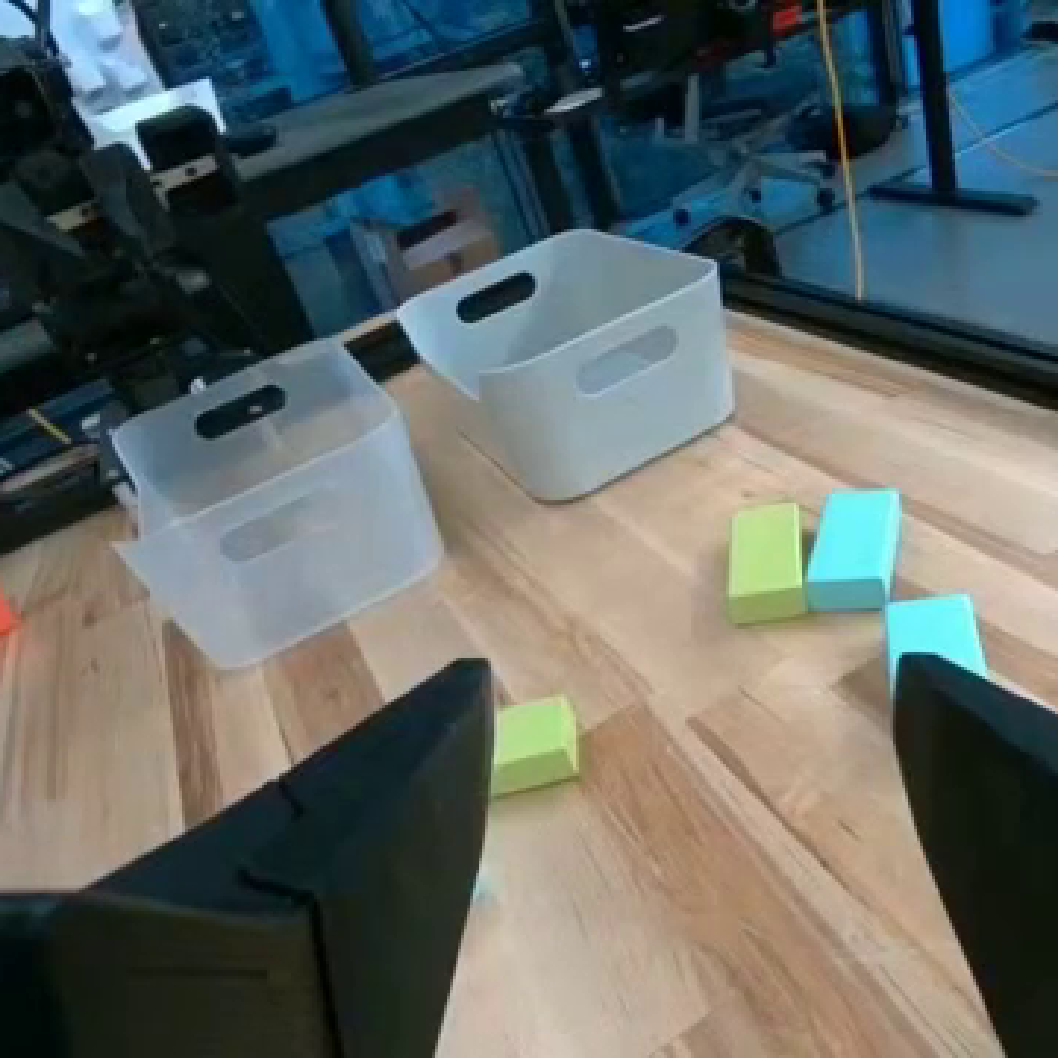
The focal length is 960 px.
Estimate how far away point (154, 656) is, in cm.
48.8
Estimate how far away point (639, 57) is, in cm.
226.6
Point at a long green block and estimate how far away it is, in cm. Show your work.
Location: (768, 539)
Edge pixels: (729, 566), (803, 561)
Apparent size = √((803 - 729)² + (566 - 561)²) = 74 px
Actual size ≈ 2.9 cm
Depth = focal length · actual size / apparent size = 960 · 2.9 / 74 = 37.6 cm
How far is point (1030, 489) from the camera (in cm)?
39.4
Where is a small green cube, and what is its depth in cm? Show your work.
Location: (533, 733)
Edge pixels: (522, 706), (540, 784)
Apparent size = √((540 - 522)² + (784 - 706)²) = 80 px
Actual size ≈ 2.9 cm
Depth = focal length · actual size / apparent size = 960 · 2.9 / 80 = 34.8 cm
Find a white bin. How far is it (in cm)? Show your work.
Location: (286, 515)
Edge pixels: (134, 566), (409, 447)
Apparent size = √((409 - 134)² + (566 - 447)²) = 300 px
Actual size ≈ 12.9 cm
Depth = focal length · actual size / apparent size = 960 · 12.9 / 300 = 41.3 cm
